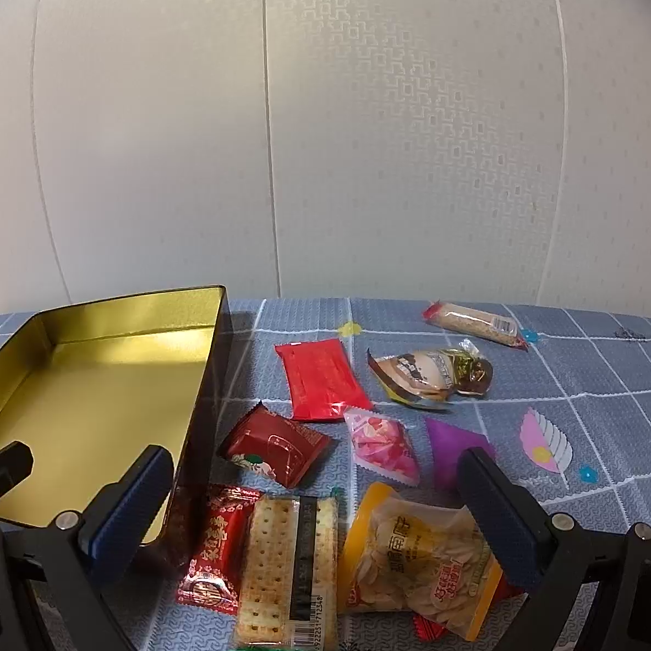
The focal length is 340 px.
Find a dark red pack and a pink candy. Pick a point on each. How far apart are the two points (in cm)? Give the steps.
Dark red pack: at (278, 449), depth ≈ 19.8 cm
Pink candy: at (383, 446), depth ≈ 19.8 cm
Difference across the image ≈ 6.4 cm
Depth difference = 19.8 - 19.8 = 0.0 cm
Straight-line distance = √(difference across the image² + depth difference²) = √(6.4² + 0.0²) = 6.4 cm
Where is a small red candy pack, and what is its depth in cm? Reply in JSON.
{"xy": [215, 548], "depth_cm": 15.0}
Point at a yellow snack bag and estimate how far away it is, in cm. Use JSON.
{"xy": [419, 559], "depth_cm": 12.6}
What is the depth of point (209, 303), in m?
0.347
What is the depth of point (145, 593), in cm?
13.3
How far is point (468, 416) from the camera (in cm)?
24.4
